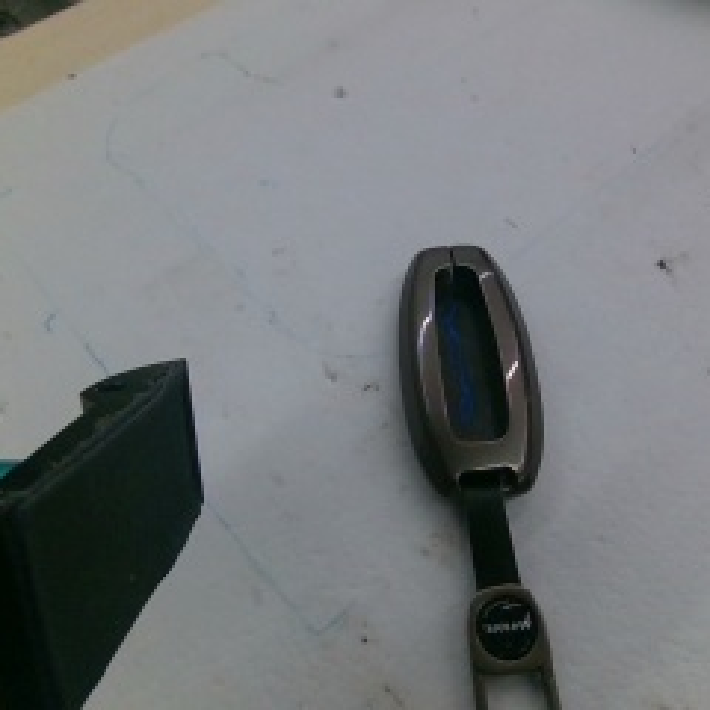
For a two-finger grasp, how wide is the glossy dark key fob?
4 centimetres
